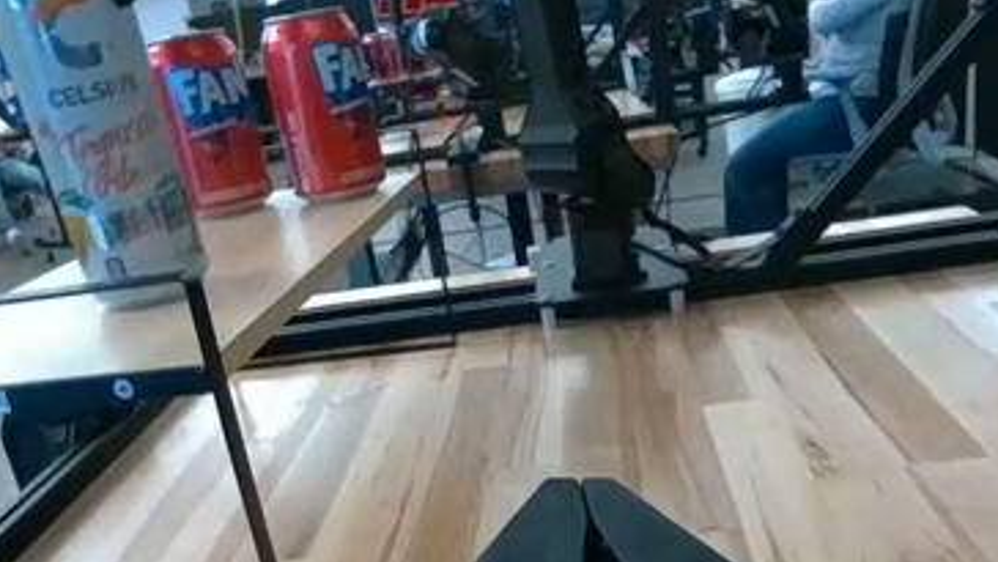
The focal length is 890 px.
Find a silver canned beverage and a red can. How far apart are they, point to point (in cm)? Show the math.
Silver canned beverage: at (69, 39), depth: about 36.8 cm
Red can: at (319, 75), depth: about 58.0 cm
Gap across the image: about 8.1 cm
Depth gap = 58.0 - 36.8 = 21.2 cm
Distance = sqrt(gap across the image^2 + depth gap^2) = sqrt(8.1^2 + 21.2^2) = 22.7 cm
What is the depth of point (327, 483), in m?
0.55
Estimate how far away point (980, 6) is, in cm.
66.5
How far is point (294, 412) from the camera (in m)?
0.66
